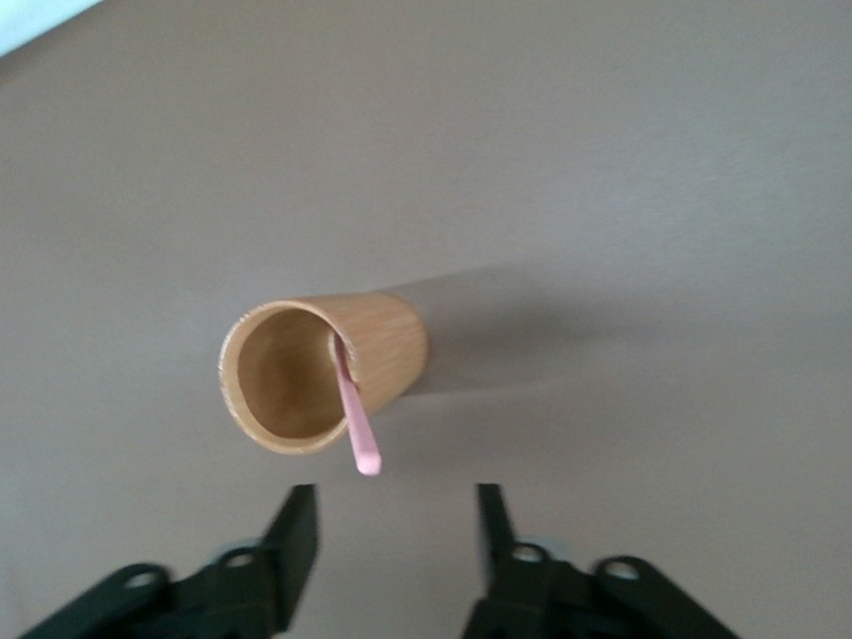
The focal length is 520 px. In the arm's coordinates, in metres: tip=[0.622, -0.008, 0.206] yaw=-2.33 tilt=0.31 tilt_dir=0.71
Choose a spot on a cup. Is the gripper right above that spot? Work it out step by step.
Cup: at (276, 365)
Where the gripper would land: (502, 381)
Offset right in the picture ~ -0.133 m
Offset up in the picture ~ 0.018 m
Picture right, in the arm's axes = (cos(yaw), sin(yaw)) = (cos(-2.33), sin(-2.33)) = (-0.688, -0.725)
Picture up, in the arm's axes = (-sin(yaw), cos(yaw)) = (0.725, -0.688)
Move = offset right * picture right + offset up * picture up = -0.133 * (-0.688, -0.725) + 0.018 * (0.725, -0.688) = (0.105, 0.084) m
Target = tip + move = (0.622, -0.008) + (0.105, 0.084) = (0.727, 0.076) m
Length of the move = sqrt(0.105**2 + 0.084**2) = 0.134 m
Lined up (within 0.02 m)? 0.134 >= 0.02, so no
